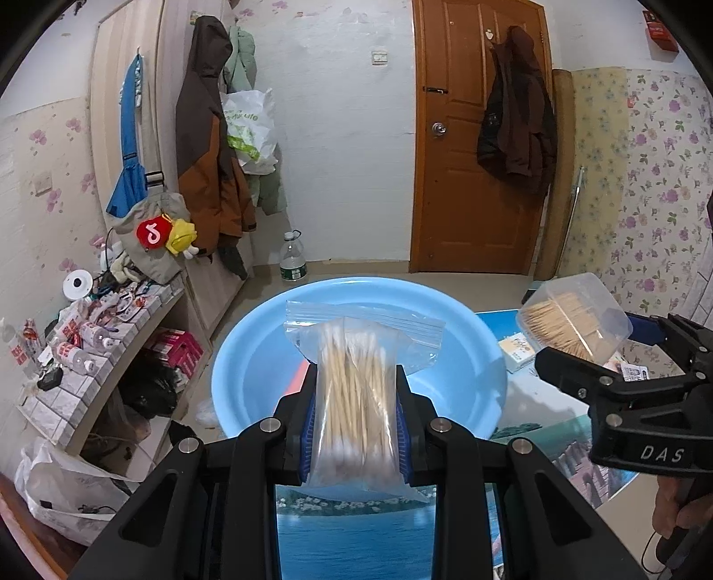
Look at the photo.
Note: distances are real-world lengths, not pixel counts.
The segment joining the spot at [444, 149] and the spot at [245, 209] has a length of 1.09 meters.
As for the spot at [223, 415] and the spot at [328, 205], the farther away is the spot at [328, 205].
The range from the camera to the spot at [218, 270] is 1.17 meters.
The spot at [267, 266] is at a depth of 1.70 meters.
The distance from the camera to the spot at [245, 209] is 1.02 meters.
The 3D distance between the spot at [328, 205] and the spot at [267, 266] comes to 0.56 meters.
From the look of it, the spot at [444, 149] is 1.30 meters from the camera.
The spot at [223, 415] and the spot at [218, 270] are 1.16 meters apart.
